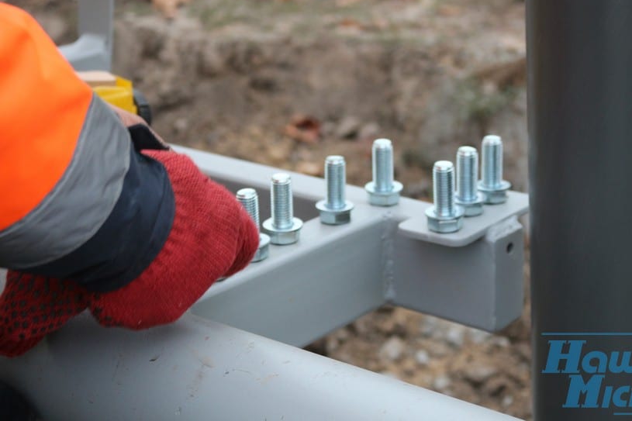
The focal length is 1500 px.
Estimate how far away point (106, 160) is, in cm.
90.5
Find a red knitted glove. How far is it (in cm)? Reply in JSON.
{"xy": [184, 251], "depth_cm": 95.5}
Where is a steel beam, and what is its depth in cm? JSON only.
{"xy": [367, 264], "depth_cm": 119.6}
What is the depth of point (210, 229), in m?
0.972
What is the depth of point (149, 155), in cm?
97.3
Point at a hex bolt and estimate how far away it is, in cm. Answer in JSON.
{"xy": [253, 213], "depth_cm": 113.9}
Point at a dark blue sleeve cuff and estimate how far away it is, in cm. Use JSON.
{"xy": [124, 230], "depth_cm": 91.8}
